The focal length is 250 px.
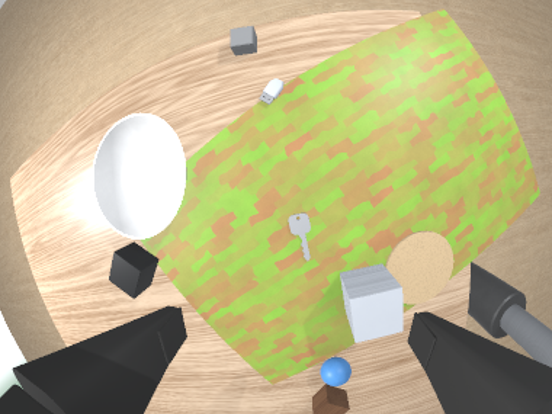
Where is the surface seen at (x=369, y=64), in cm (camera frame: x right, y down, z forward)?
(10.3, -16.9, 24.1)

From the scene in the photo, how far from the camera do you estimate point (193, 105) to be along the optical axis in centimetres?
26.8

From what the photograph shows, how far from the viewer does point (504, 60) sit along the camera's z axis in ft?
2.893

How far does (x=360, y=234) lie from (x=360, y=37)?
24.0cm

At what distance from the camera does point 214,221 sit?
283 mm

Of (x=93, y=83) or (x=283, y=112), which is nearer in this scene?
(x=283, y=112)

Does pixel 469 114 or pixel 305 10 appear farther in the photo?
pixel 305 10

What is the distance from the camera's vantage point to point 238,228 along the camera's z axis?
281mm

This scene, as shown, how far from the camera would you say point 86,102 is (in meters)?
1.190

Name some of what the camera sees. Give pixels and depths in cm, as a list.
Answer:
- plug (272, 90): 25.0 cm
- ball (336, 371): 25.7 cm
- key (301, 230): 27.1 cm
- bowl (140, 176): 28.2 cm
- cube (132, 269): 25.4 cm
- coaster (421, 266): 26.0 cm

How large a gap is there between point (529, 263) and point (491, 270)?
425 mm

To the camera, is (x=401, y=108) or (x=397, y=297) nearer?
(x=397, y=297)

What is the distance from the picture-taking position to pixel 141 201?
11.24 inches

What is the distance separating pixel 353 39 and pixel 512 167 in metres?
0.276

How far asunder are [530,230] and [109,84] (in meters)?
2.833

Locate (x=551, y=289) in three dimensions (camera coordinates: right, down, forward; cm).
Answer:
(223.6, 60.0, 100.5)

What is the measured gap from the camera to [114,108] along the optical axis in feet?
0.914

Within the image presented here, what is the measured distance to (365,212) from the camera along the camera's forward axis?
26.4cm
